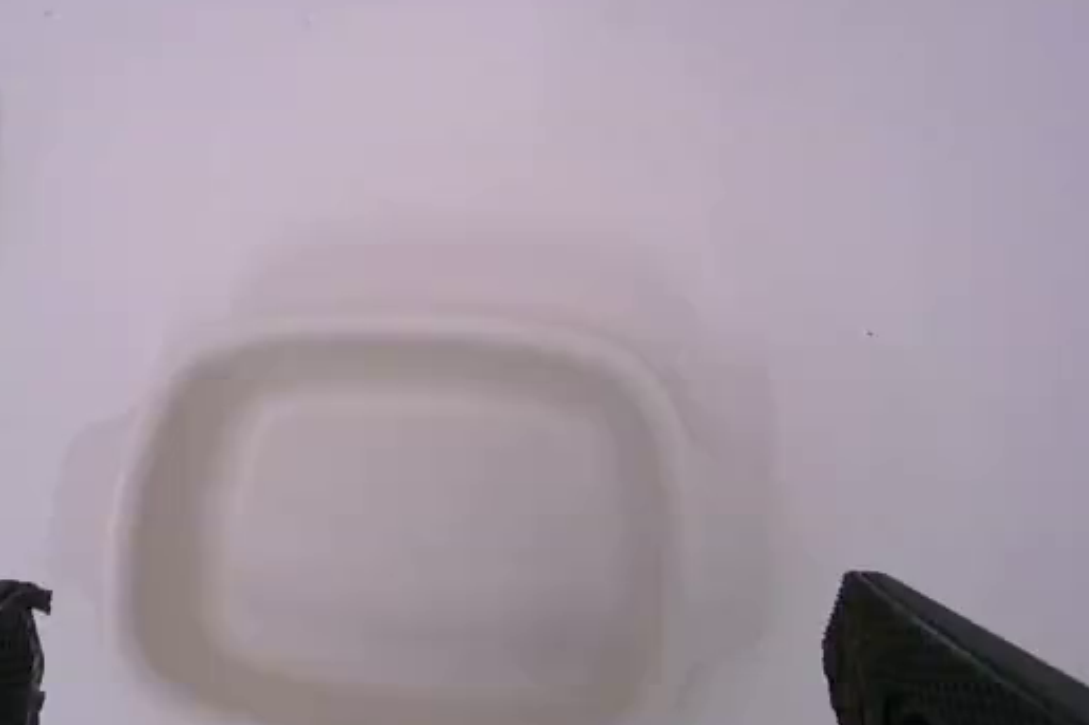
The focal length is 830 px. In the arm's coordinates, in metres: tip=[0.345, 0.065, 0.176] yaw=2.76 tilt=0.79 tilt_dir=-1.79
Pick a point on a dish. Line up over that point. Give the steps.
Dish: pixel (392, 359)
Spot straight below the gripper: (537, 607)
Gap right in the picture ≈ -0.049 m
Gap up in the picture ≈ 0.087 m
Picture right, in the arm's axes = (cos(yaw), sin(yaw)) = (cos(2.76), sin(2.76)) = (-0.928, 0.372)
Picture up, in the arm's axes = (-sin(yaw), cos(yaw)) = (-0.372, -0.928)
Move = gap right * picture right + gap up * picture up = -0.049 * (-0.928, 0.372) + 0.087 * (-0.372, -0.928) = (0.013, -0.099) m
Goal = tip + move = (0.345, 0.065) + (0.013, -0.099) = (0.358, -0.034) m
Distance to move = sqrt(0.013^2 + (-0.099)^2) = 0.100 m
Already lined up (within 0.02 m)? 0.100 >= 0.02, so no
